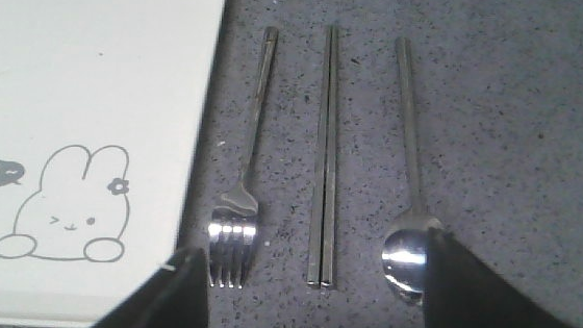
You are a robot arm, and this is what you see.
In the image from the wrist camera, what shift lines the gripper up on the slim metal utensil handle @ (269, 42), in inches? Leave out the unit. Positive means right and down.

-1.3, -0.4

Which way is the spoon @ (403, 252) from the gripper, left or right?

right

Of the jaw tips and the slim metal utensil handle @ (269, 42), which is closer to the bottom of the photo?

the jaw tips

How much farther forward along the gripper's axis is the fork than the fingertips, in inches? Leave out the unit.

6.0

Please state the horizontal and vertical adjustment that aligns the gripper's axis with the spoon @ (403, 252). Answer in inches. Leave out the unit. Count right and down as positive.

1.8, 3.1

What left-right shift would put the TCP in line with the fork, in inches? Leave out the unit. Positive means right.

-1.8

